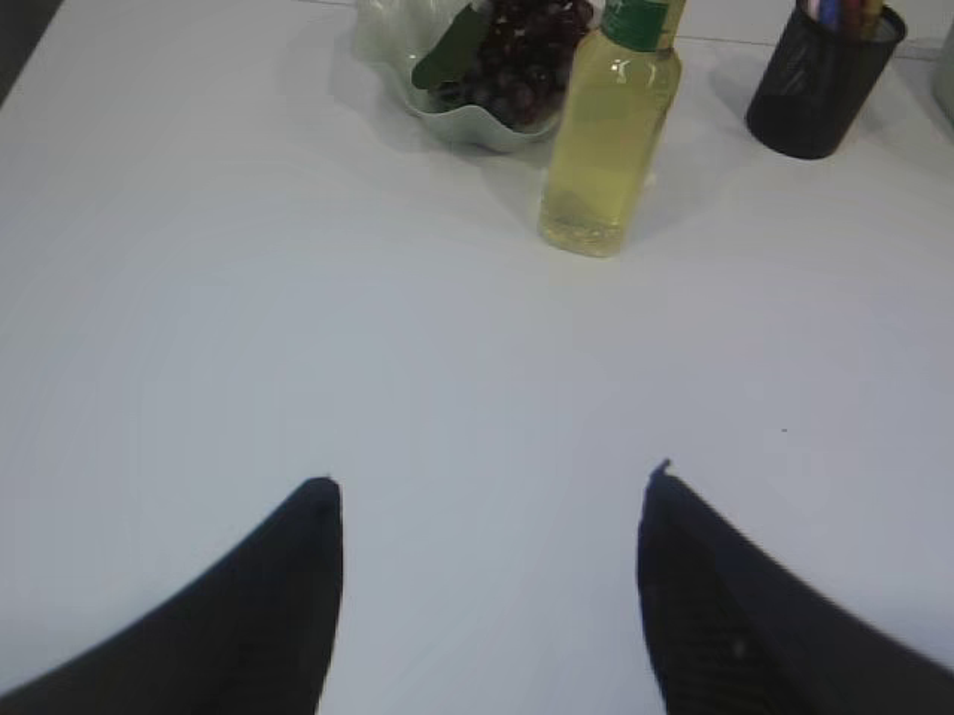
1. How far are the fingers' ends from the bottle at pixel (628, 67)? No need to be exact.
33cm.
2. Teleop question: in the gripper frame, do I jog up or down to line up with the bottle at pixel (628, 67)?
Up.
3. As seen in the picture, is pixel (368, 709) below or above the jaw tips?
Below.
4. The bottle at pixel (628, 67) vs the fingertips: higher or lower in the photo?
Higher.
